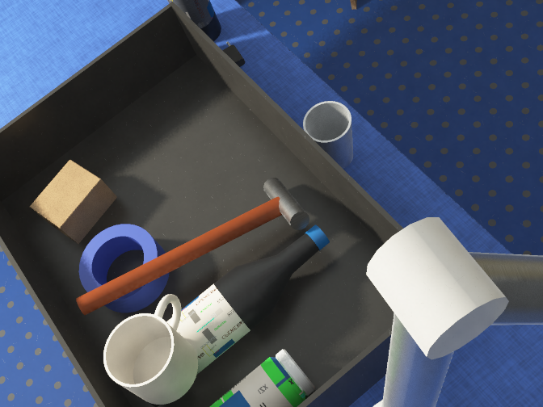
**Question:** How far from the mug at x=149, y=354 is the bottle at x=242, y=299? I need it in inches.
**Answer:** 5 inches

**Question:** What is the direct line distance between the cup at x=330, y=127 and the surface at x=359, y=45? I need it in inches.
**Answer:** 45 inches

**Question:** Estimate how far from the lens the mug at x=149, y=354 is. I need it in inches.
**Answer:** 35 inches

**Question:** distance camera the surface at x=246, y=237
I need it in inches.
**Answer:** 41 inches

**Question:** Say the depth of the cup at x=330, y=127. I need it in inches.
**Answer:** 41 inches

**Question:** So how far away from us is the bottle at x=242, y=299 in this picture? I need it in inches.
**Answer:** 36 inches

**Question:** what is distance of the surface at x=101, y=327 to the camera
I need it in inches.
**Answer:** 40 inches

**Question:** What's the camera depth reading for the surface at x=170, y=261? I need it in inches.
**Answer:** 38 inches

